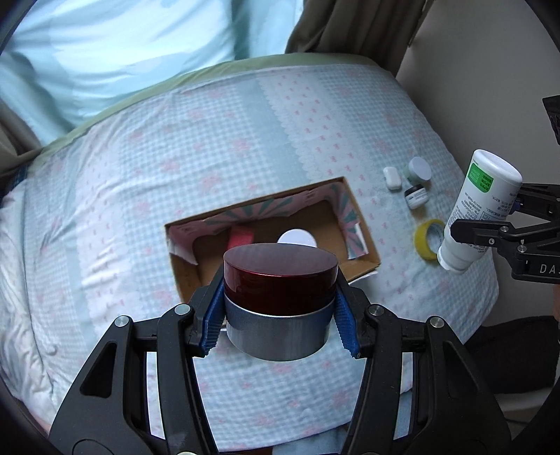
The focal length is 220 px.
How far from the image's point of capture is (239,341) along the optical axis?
0.284 ft

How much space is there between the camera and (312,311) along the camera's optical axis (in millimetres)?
84

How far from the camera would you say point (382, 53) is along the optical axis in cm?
64.2

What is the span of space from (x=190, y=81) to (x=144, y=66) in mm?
361

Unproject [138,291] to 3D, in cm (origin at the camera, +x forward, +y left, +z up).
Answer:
(35.3, 29.1, -15.8)

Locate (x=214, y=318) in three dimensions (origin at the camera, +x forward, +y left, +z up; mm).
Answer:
(79, 27, -43)

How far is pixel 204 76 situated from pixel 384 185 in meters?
0.585

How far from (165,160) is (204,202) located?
14.9 centimetres

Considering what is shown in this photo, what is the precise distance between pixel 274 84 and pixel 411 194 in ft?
1.492

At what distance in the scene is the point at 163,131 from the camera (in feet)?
1.496

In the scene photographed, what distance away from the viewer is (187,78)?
1.694 ft

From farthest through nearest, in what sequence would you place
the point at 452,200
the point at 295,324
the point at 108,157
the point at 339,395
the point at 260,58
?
the point at 260,58
the point at 452,200
the point at 108,157
the point at 339,395
the point at 295,324

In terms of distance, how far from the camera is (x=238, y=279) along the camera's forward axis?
85 mm

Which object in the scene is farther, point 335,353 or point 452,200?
point 452,200

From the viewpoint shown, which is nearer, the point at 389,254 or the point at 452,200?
the point at 389,254

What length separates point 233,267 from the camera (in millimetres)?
87

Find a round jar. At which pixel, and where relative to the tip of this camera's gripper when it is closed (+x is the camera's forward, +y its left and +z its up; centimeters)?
(280, 298), offset (-5.1, 0.0, 0.3)

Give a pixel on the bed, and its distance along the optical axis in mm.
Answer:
[315,105], 513 mm

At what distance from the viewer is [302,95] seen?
1.710 feet
